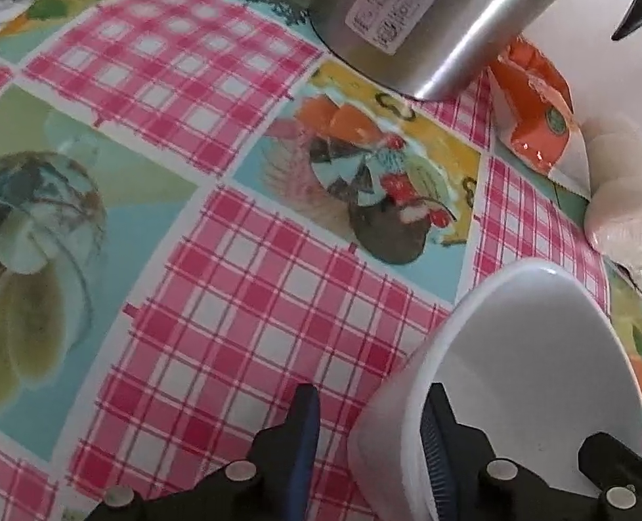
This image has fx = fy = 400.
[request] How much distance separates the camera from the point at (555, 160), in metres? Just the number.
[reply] 0.234
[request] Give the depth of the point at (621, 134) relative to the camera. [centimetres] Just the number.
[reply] 24.4
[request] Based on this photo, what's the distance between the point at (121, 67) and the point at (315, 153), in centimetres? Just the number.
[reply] 10.6
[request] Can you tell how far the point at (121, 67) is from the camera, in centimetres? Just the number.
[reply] 16.0
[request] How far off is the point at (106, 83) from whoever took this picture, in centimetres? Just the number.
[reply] 15.4
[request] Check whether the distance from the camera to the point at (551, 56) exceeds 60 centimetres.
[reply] No.
